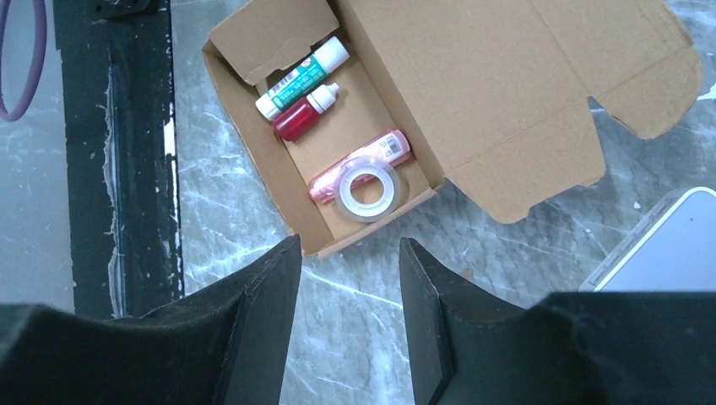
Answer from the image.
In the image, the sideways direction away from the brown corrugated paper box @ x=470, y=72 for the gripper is left.
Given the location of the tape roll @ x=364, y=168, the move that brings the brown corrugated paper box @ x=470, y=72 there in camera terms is 64 mm left, 53 mm down and 50 mm forward.
